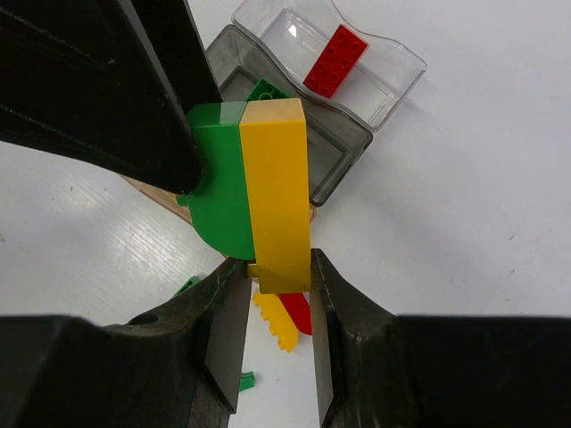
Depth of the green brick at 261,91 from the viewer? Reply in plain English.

The z-distance from the camera to the green brick at 261,91 is 34.6 cm.

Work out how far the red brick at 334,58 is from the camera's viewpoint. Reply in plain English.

Relative to the camera, the red brick at 334,58 sits at a depth of 32.7 cm.

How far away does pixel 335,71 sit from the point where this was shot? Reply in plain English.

From the viewpoint of this photo, pixel 335,71 is 33.1 cm away.

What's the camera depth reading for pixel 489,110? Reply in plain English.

Pixel 489,110 lies at roughly 37.4 cm from the camera.

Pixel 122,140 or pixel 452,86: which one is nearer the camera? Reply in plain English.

Measured from the camera, the closer of pixel 122,140 and pixel 452,86 is pixel 122,140.

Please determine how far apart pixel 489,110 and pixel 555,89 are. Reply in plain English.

Going straight from pixel 489,110 to pixel 555,89 covers 7.8 cm.

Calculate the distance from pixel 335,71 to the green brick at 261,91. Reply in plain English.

Taking depth into account, pixel 335,71 and the green brick at 261,91 are 7.4 cm apart.

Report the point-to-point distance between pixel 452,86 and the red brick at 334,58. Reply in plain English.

Measured in 3D, the distance from pixel 452,86 to the red brick at 334,58 is 14.1 cm.

